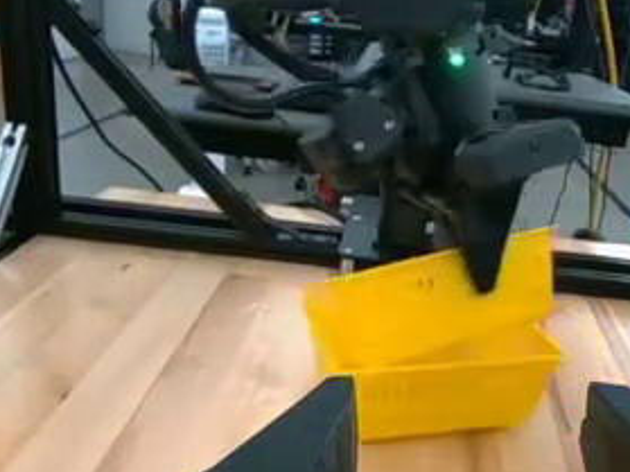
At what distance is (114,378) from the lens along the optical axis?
50.6 centimetres

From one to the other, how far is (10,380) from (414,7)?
0.352 metres

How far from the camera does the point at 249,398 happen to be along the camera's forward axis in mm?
489

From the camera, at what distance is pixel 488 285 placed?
1.409 ft

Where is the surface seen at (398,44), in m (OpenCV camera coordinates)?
(0.043, -0.097, 0.375)

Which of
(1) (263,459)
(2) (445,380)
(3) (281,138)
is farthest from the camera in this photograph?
(3) (281,138)

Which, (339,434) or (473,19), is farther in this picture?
(473,19)

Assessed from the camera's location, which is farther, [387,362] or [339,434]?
[387,362]

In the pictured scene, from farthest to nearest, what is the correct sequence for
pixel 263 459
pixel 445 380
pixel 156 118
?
pixel 156 118
pixel 445 380
pixel 263 459

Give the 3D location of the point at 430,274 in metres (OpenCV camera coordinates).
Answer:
(0.070, 0.023, 0.438)

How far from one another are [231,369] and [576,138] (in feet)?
0.968

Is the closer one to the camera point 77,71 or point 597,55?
point 77,71

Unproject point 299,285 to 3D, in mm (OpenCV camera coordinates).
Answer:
(-12, 45, 667)

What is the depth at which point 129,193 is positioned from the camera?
846 mm

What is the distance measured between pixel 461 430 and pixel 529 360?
0.069 metres

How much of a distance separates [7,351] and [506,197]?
14.09 inches

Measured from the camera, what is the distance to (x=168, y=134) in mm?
708

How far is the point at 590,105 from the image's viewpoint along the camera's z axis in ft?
3.410

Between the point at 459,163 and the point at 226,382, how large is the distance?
24.2 centimetres

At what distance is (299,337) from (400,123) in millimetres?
246

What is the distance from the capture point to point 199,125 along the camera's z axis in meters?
1.074

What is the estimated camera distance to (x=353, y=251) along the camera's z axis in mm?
696

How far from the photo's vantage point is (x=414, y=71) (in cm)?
37.8
